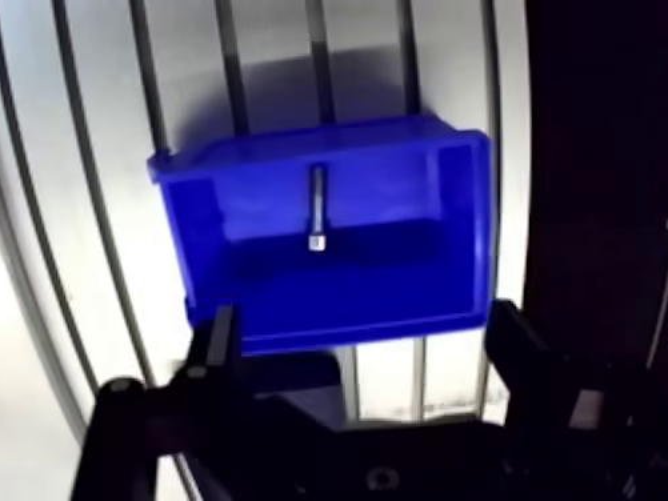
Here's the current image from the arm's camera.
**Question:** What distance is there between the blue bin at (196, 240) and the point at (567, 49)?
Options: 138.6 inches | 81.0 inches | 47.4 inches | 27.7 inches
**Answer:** 47.4 inches

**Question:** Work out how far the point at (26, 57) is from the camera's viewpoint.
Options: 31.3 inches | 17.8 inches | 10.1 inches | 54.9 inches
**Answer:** 10.1 inches

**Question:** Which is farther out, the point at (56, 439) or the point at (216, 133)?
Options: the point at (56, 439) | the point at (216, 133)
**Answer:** the point at (56, 439)

